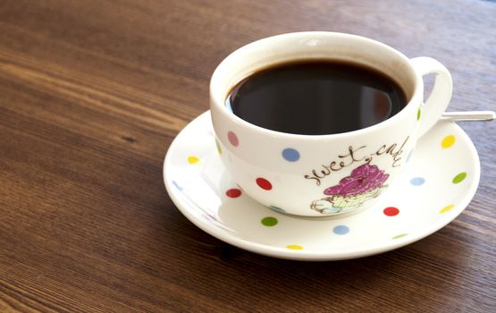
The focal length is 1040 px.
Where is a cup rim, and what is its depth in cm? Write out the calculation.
Position in the image: (288, 135)
Edge pixels: (209, 90), (422, 87)
Apparent size = √((422 − 209)² + (90 − 87)²) = 213 px
True size ≈ 9.9 cm
Distance = focal length × true size ÷ apparent size = 1040 × 9.9 ÷ 213 = 48.3 cm
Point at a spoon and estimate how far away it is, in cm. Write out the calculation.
Position in the image: (469, 115)
Edge pixels: (441, 117), (495, 115)
Apparent size = √((495 − 441)² + (117 − 115)²) = 54 px
True size ≈ 2.7 cm
Distance = focal length × true size ÷ apparent size = 1040 × 2.7 ÷ 54 = 52.0 cm
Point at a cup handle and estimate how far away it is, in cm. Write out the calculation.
Position in the image: (436, 94)
Edge pixels: (423, 135), (433, 59)
Apparent size = √((433 − 423)² + (135 − 59)²) = 77 px
True size ≈ 3.9 cm
Distance = focal length × true size ÷ apparent size = 1040 × 3.9 ÷ 77 = 52.7 cm
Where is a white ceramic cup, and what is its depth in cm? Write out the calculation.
Position in the image: (330, 155)
Edge pixels: (219, 151), (448, 101)
Apparent size = √((448 − 219)² + (151 − 101)²) = 234 px
True size ≈ 10.9 cm
Distance = focal length × true size ÷ apparent size = 1040 × 10.9 ÷ 234 = 48.4 cm
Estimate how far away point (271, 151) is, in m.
0.472
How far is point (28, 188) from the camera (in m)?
0.544
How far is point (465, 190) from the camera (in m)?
0.494
